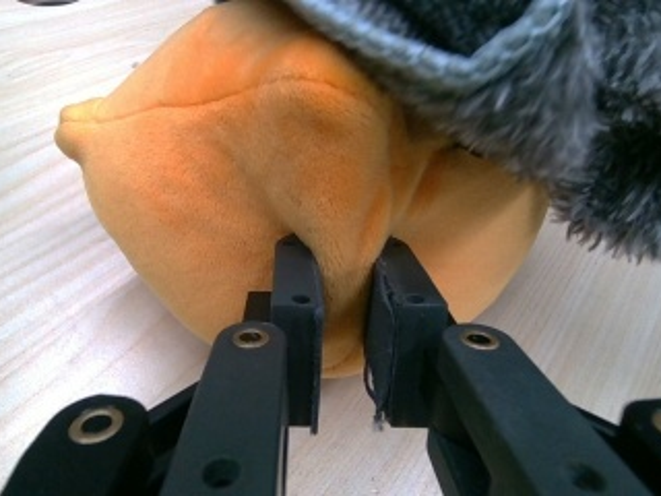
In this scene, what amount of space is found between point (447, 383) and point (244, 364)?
31 millimetres

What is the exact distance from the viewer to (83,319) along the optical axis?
15.5cm

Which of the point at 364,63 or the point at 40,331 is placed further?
the point at 40,331

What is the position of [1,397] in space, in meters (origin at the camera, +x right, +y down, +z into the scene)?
(-0.104, 0.047, 0.133)

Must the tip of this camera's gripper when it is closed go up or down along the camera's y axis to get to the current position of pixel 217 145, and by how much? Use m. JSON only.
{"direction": "up", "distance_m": 0.029}

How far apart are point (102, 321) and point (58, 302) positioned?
18 mm

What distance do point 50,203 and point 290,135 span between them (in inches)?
5.96

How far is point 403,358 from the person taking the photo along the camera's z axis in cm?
7.9

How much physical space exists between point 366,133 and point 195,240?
4.9cm

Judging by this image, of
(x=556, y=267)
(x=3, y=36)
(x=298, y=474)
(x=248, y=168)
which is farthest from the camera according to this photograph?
(x=3, y=36)

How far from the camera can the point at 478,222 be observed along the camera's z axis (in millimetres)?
114

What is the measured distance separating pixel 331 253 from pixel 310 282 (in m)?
0.011

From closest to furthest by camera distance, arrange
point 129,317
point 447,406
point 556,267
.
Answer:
point 447,406 → point 129,317 → point 556,267

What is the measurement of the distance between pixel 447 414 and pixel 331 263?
0.036 m

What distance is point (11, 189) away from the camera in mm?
185

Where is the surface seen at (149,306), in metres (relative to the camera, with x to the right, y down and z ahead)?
(-0.068, 0.022, 0.163)

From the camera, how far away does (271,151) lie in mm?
87

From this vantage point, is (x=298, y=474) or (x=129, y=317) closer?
(x=298, y=474)

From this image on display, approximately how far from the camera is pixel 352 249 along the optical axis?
0.093 metres

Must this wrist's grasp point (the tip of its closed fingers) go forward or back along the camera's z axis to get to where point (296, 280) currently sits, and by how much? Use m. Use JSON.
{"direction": "back", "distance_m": 0.030}

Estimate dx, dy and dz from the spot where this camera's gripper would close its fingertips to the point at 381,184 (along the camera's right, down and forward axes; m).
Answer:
(0.008, -0.020, -0.024)

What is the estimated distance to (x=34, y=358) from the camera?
0.143 metres

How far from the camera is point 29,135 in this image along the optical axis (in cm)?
20.8

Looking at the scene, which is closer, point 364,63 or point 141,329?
point 364,63

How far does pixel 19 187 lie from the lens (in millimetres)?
187

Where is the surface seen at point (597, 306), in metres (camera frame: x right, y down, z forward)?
(0.118, 0.026, 0.206)

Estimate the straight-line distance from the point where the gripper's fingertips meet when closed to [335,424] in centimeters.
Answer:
6.3
